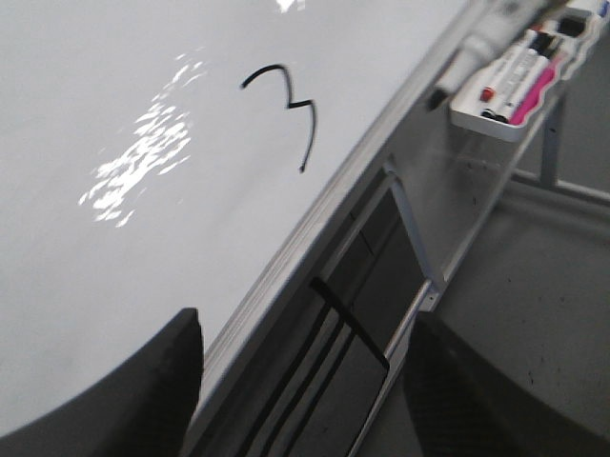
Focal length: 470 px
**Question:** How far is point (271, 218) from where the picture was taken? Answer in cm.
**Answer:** Close to 32.8 centimeters.

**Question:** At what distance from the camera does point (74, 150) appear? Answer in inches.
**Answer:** It's about 10.9 inches away.

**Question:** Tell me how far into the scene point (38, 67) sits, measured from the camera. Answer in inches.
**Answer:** Its depth is about 10.6 inches.

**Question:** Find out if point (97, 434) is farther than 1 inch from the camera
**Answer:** Yes

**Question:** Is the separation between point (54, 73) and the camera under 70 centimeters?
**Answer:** Yes

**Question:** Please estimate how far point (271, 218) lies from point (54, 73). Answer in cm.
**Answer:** My estimate is 15.7 centimeters.

